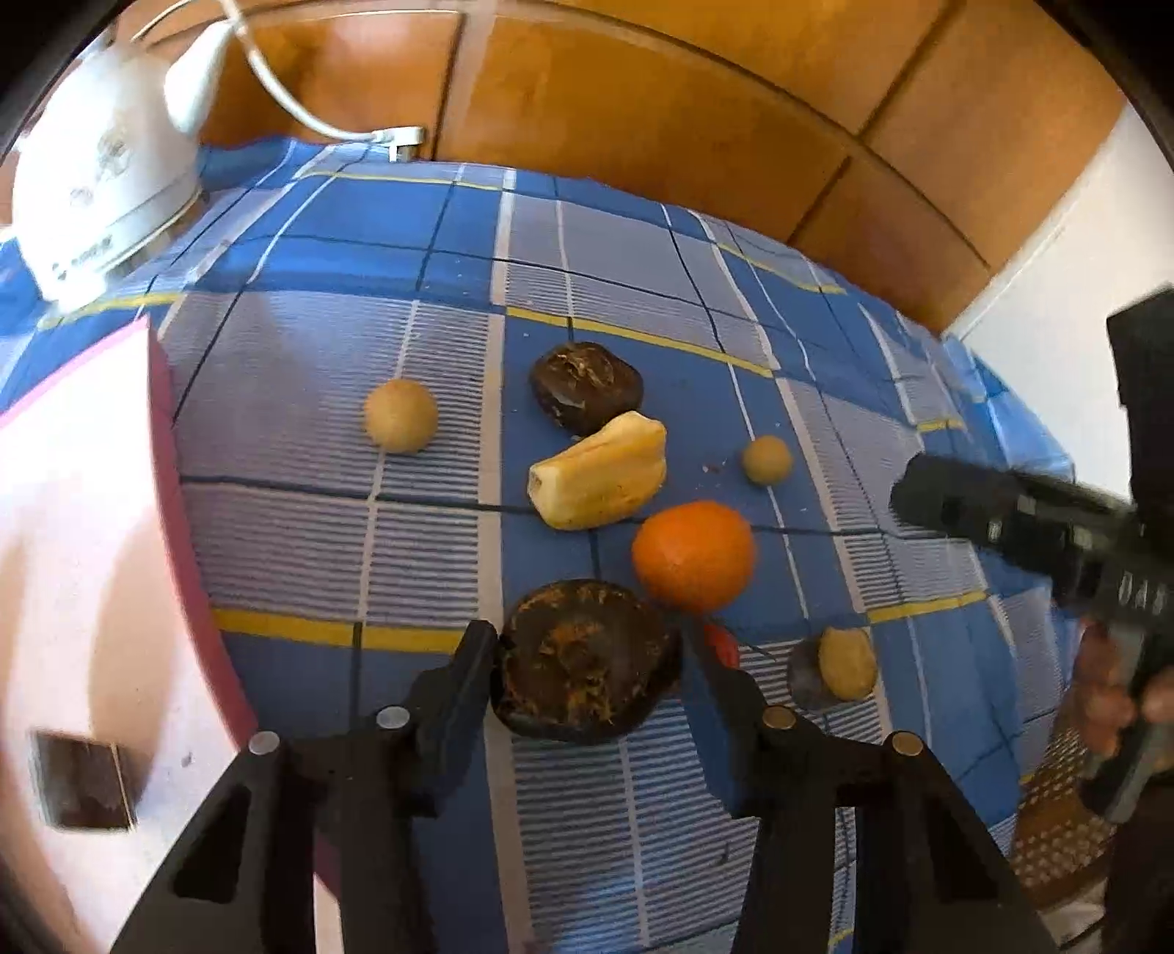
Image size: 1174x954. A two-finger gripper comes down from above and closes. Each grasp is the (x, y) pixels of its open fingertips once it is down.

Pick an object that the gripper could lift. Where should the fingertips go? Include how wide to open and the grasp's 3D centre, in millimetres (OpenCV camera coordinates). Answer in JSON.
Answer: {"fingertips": [[553, 438], [649, 541]], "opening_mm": 51, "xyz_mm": [6, -8, 160]}

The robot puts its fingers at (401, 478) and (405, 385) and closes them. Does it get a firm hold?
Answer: Yes

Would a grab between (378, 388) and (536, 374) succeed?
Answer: No

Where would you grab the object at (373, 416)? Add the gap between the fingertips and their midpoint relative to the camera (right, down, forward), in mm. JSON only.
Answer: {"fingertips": [[393, 361], [396, 514]], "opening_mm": 68, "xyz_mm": [-67, -29, 148]}

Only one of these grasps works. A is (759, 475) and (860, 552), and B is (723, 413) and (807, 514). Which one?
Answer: B

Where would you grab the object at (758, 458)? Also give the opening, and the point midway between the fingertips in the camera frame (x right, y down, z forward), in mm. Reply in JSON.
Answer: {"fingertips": [[732, 429], [793, 500]], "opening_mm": 45, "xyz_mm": [86, -22, 202]}

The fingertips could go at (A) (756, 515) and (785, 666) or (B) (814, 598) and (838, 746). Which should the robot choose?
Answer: B

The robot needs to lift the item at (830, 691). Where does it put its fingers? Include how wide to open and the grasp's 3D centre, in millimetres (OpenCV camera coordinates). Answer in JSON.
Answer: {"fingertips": [[809, 611], [833, 733]], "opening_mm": 53, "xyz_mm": [97, 65, 156]}

